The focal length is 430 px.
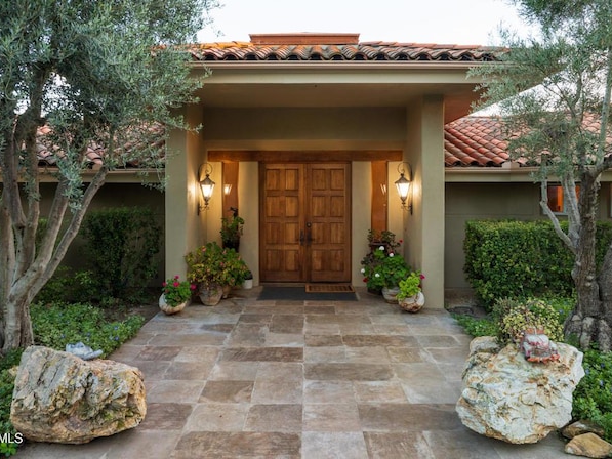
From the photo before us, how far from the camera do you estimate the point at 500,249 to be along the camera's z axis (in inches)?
257

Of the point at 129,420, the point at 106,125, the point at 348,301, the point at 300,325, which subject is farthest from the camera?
the point at 348,301

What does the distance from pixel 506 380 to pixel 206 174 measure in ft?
20.7

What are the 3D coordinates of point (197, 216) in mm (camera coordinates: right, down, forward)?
(-1972, -232, 7794)

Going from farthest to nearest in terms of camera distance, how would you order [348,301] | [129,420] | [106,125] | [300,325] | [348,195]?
[348,195]
[348,301]
[300,325]
[106,125]
[129,420]

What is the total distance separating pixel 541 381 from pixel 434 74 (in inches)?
177

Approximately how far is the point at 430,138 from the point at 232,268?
395cm

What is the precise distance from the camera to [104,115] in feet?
12.6

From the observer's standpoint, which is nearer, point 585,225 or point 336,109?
point 585,225

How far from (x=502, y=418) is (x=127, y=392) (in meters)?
2.66

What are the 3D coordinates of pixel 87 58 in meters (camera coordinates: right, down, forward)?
(-1.82, -1.42, 3.58)

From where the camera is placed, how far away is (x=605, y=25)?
3.79m

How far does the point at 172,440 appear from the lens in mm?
3102

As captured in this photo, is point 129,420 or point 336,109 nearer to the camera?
point 129,420

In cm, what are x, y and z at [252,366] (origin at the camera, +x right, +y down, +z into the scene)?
(-56, 144, 451)

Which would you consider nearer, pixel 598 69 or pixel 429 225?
pixel 598 69

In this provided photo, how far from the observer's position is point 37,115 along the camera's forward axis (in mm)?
3806

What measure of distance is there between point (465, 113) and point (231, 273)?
536cm

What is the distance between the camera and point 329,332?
5723mm

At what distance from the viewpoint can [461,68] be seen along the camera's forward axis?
6.00 metres

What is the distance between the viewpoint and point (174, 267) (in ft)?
23.1

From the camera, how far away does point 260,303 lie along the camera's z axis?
7.39 meters

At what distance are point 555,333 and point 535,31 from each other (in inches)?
117
